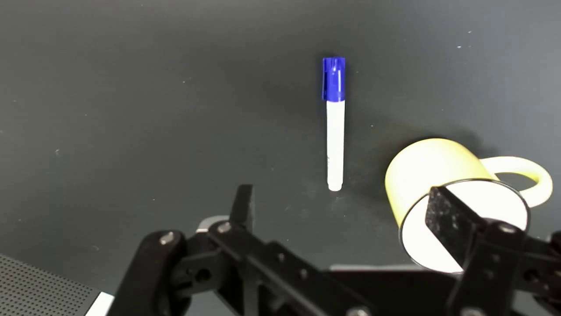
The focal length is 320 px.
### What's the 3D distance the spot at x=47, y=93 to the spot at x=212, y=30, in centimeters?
18.0 centimeters

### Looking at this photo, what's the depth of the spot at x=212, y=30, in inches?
10.9 inches

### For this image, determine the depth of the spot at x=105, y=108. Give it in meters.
0.318 meters

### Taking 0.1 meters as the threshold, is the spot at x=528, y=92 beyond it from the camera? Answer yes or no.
yes

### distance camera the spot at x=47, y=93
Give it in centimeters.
31.5 centimeters

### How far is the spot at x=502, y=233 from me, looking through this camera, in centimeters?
11.2 centimeters

